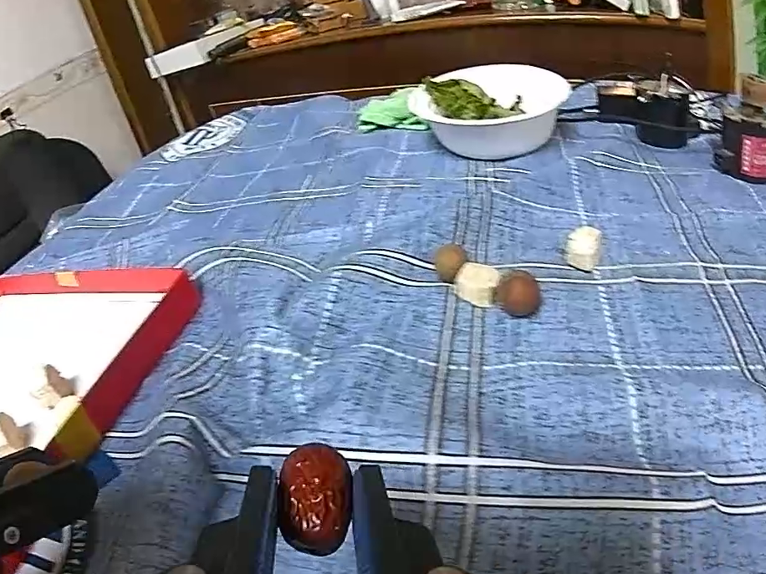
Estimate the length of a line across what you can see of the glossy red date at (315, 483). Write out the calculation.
Actual size ≈ 2.7 cm
Edge pixels: (315, 444), (315, 555)
Apparent size = 555 - 444 = 111 px
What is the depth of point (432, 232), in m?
0.305
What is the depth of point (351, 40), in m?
0.744
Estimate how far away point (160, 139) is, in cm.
136.0
